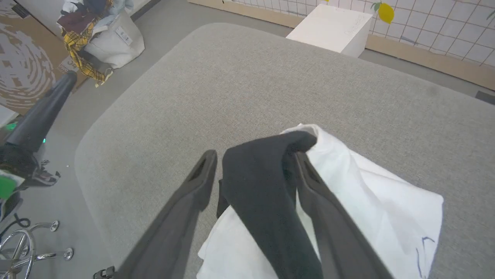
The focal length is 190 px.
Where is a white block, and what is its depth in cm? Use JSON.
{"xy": [332, 29], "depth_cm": 66.9}
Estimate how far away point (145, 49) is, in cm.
137.3
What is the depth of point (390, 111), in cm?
24.1
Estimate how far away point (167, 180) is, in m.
0.286
